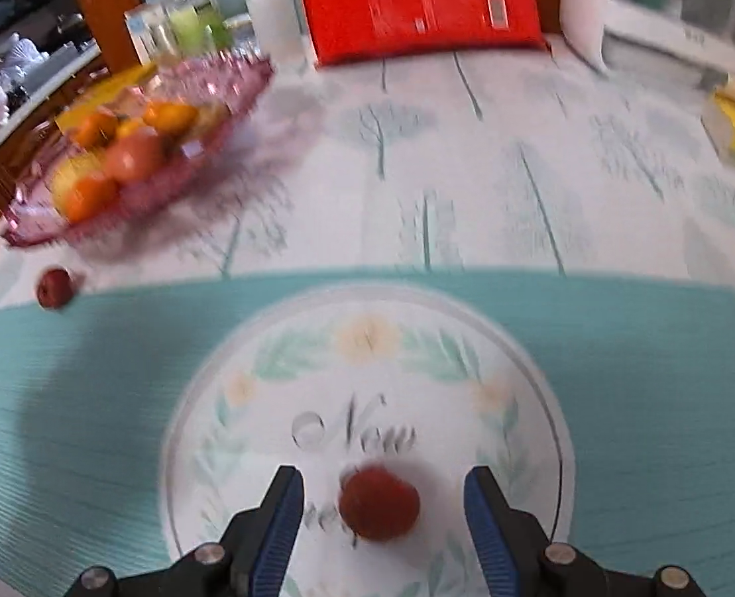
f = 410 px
[request] From this vantage point, how far off is the small red fruit at pixel (380, 504), in cm?
[reply] 13.5 centimeters
[request] Quick check: how far is the small red fruit at pixel (380, 504) from the spot at (630, 199), in cm?
[reply] 27.8 centimeters
[request] Depth to the spot at (610, 398), please. (in cm)
[reply] 17.3 centimeters
[request] Distance of the spot at (173, 427) from the lens, in cm?
[reply] 19.3 centimeters
[request] Let me know the depth of the spot at (678, 329). (in cm)
[reply] 19.0 centimeters
[request] Is the spot at (421, 284) set back farther from the camera than the spot at (387, 399)? Return a boolean.
[reply] True
[request] What's the camera's distance to the spot at (487, 161), in cm?
[reply] 28.9 centimeters
